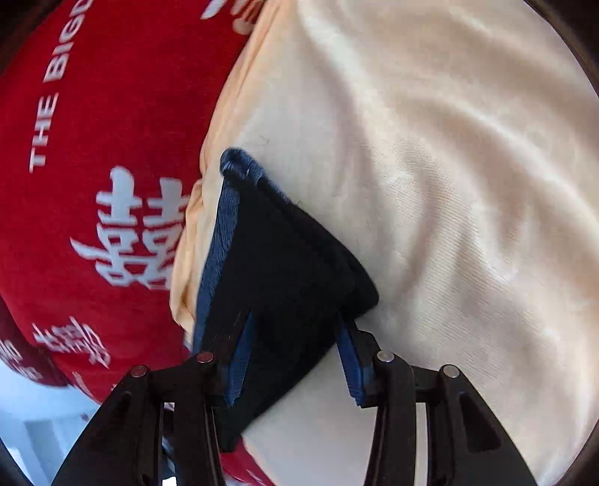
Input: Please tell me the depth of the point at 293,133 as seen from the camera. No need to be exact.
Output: 0.15 m
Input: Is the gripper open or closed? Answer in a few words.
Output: Open, with its fingers apart.
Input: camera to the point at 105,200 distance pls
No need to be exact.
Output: 0.18 m
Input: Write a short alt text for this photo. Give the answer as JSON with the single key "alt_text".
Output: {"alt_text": "A black gripper with blue fingertips reaching toward a folded dark cloth on cream fabric, with red fabric beside it"}
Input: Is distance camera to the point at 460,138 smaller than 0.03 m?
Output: no
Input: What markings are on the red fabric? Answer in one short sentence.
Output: It has white lettering and large white double-happiness style Chinese characters.
